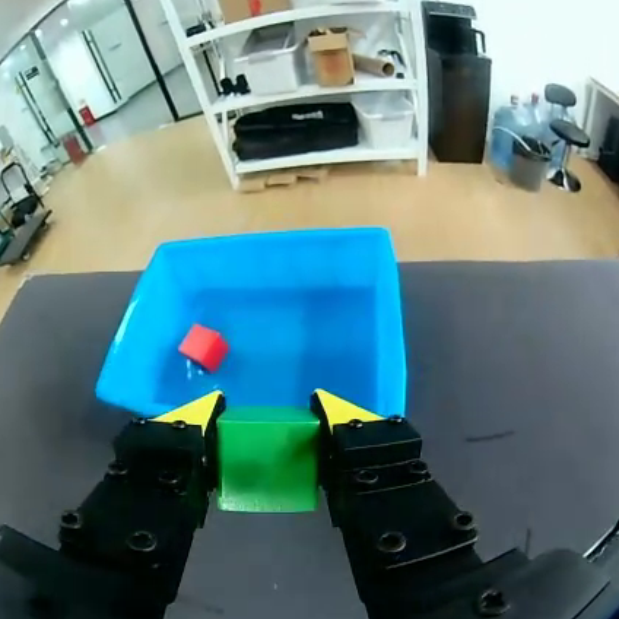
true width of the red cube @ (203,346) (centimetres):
4
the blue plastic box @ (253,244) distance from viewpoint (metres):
0.28
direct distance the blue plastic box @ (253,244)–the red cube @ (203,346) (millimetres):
101
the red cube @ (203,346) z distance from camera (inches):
10
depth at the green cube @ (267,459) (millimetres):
87
